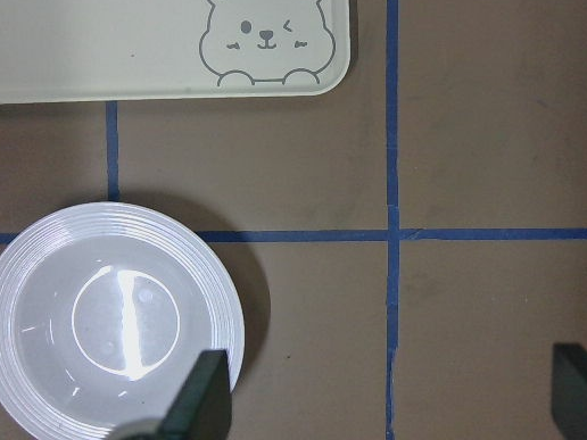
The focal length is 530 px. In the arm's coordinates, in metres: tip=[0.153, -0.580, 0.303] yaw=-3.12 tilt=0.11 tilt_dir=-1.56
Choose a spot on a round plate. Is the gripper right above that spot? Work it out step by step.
Round plate: pixel (107, 298)
Spot straight below the gripper: (363, 234)
Gap right in the picture ≈ -0.225 m
Gap up in the picture ≈ -0.051 m
Picture right, in the arm's axes = (cos(yaw), sin(yaw)) = (cos(-3.12), sin(-3.12)) = (-1.000, -0.022)
Picture up, in the arm's axes = (-sin(yaw), cos(yaw)) = (0.022, -1.000)
Move = gap right × picture right + gap up × picture up = -0.225 × (-1.000, -0.022) + (-0.051) × (0.022, -1.000) = (0.224, 0.056) m
New position = tip + move = (0.153, -0.580) + (0.224, 0.056) = (0.377, -0.524) m
Distance to move = √(0.224² + 0.056²) = 0.231 m
Lined up (within 0.02 m)? 0.231 ≥ 0.02, so no
